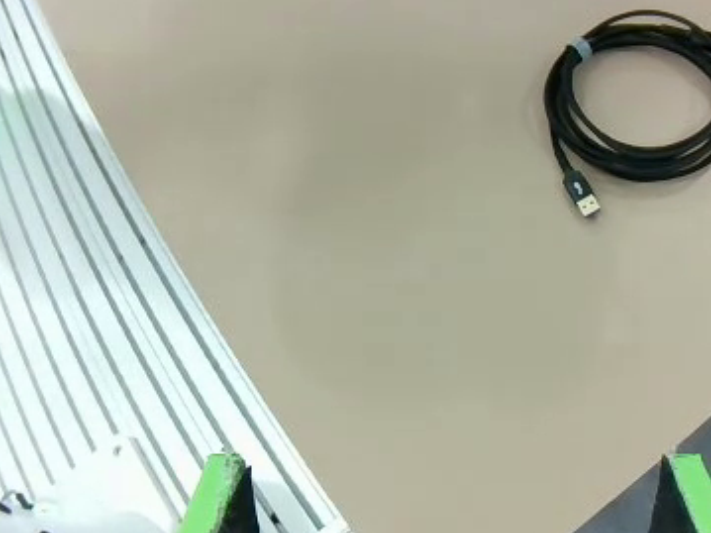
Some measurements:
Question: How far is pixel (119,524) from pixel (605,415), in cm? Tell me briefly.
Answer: I'd say 40 centimeters.

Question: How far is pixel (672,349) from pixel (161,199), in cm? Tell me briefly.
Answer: I'd say 40 centimeters.

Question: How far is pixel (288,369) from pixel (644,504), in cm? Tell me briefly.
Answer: I'd say 98 centimeters.

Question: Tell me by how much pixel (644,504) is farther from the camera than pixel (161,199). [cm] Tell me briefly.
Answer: Pixel (644,504) sits 63 centimeters further back.

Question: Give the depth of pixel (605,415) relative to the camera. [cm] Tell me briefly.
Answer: Pixel (605,415) sits about 42 centimeters away.

